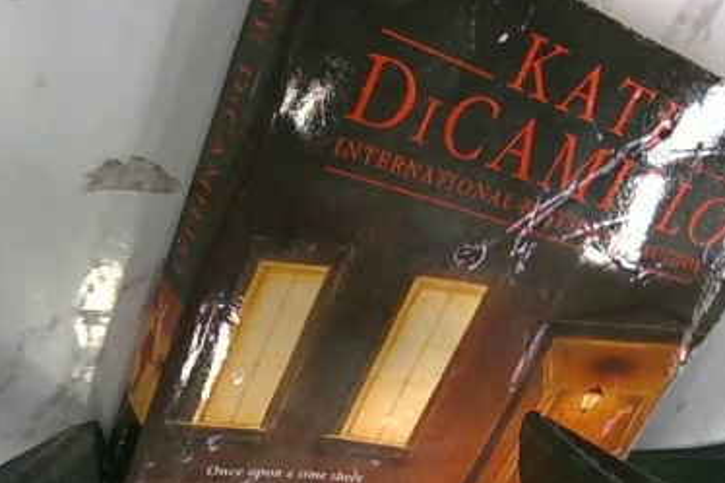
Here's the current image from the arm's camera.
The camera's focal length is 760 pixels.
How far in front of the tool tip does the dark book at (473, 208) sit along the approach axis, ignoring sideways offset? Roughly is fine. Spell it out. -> Three centimetres.
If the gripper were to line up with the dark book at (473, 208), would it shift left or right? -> Right.
